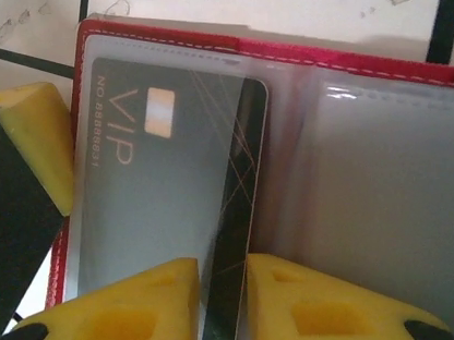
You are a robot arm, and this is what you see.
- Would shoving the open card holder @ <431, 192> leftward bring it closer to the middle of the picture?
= yes
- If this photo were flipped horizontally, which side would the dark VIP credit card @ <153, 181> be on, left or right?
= right
